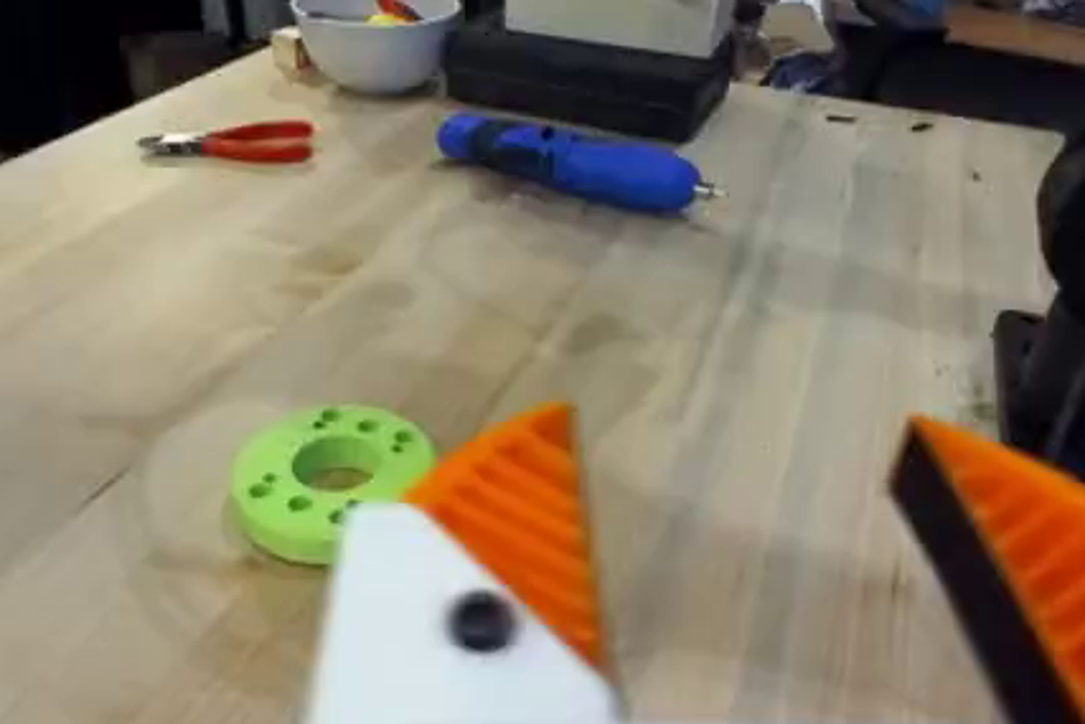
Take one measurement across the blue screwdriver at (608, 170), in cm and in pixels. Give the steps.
Real size ≈ 21.6 cm
Opposite edges: (437, 137), (716, 192)
Apparent size = √((716 - 437)² + (192 - 137)²) = 284 px
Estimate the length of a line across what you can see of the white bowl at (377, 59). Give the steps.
Real size ≈ 12.4 cm
Opposite edges: (303, 38), (445, 38)
Apparent size = 445 - 303 = 142 px
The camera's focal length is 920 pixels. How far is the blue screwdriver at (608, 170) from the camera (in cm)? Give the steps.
Depth = focal length × real size / apparent size = 920 × 21.6 / 284 = 70.0 cm
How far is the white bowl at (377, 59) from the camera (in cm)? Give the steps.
Depth = focal length × real size / apparent size = 920 × 12.4 / 142 = 80.3 cm
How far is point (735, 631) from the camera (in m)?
0.364
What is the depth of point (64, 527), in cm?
39.3
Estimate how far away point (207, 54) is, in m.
2.416
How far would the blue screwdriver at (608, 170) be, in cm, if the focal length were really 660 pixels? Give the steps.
Depth = focal length × real size / apparent size = 660 × 21.6 / 284 = 50.2 cm
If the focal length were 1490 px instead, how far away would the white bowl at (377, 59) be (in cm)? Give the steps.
Depth = focal length × real size / apparent size = 1490 × 12.4 / 142 = 130.1 cm
